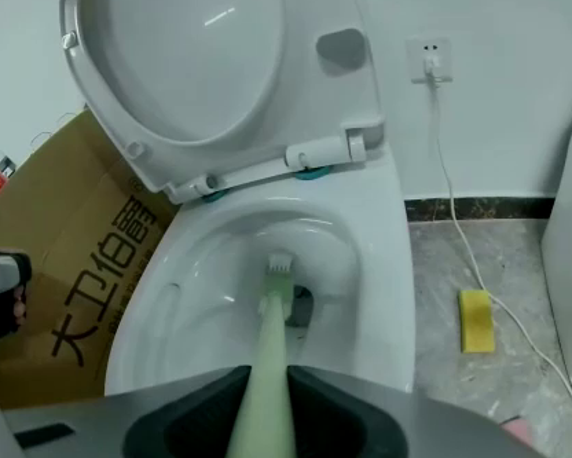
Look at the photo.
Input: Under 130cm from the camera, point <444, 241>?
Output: Yes
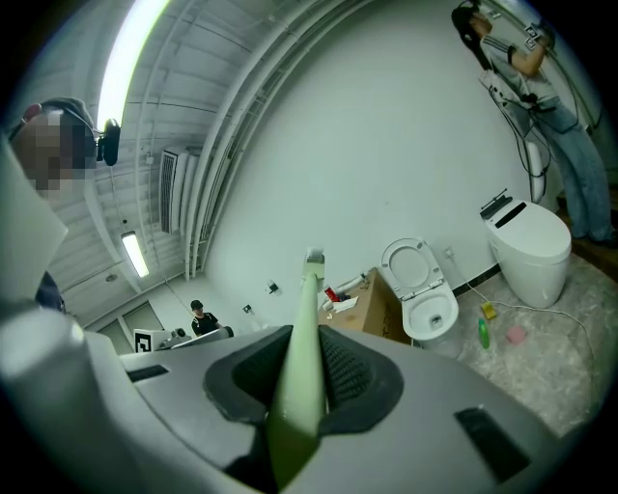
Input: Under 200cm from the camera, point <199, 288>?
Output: No
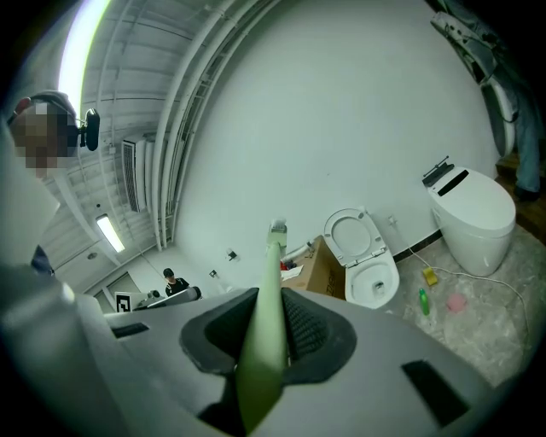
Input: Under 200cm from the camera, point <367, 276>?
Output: Yes
